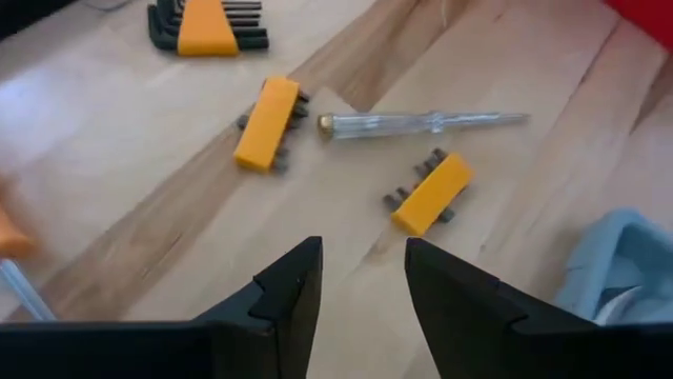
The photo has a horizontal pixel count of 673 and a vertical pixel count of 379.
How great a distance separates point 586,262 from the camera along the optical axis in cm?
16.9

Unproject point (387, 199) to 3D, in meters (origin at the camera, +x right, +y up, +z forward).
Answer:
(0.025, -0.004, 0.176)

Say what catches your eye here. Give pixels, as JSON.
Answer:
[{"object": "clear-handled screwdriver", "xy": [421, 122]}]

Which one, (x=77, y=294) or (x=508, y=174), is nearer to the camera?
(x=77, y=294)

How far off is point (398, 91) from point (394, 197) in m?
0.066

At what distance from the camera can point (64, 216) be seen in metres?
0.143

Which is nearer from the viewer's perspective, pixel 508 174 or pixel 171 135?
pixel 171 135

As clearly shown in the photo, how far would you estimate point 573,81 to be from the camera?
23.5cm

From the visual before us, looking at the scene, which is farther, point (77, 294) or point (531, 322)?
point (77, 294)

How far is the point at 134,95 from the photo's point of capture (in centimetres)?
16.6

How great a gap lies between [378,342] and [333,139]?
0.101m

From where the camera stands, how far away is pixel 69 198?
0.477 ft

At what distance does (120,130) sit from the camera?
15.9 centimetres

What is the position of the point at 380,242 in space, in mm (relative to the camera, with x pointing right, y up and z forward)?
(20, -25, 168)

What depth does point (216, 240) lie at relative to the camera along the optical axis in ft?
0.500

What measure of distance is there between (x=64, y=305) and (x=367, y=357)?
0.125m

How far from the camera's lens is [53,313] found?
0.426 feet

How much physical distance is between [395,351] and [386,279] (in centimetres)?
3.2
